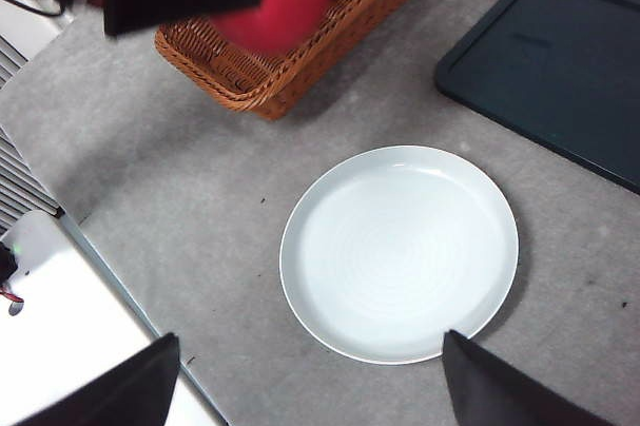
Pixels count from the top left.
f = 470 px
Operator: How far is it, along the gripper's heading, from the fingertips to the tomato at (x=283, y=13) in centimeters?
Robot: 20.9 centimetres
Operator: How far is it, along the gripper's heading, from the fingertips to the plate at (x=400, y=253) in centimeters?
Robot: 24.8 centimetres
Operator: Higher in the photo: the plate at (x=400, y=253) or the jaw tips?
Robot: the plate at (x=400, y=253)
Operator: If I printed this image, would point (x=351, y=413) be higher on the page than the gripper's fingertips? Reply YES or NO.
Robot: NO
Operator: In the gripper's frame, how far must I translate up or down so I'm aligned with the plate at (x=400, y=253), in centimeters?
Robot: 8.3 centimetres down
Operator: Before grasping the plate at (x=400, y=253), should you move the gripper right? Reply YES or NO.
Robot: YES
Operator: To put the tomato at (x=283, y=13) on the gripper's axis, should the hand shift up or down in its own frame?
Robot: up
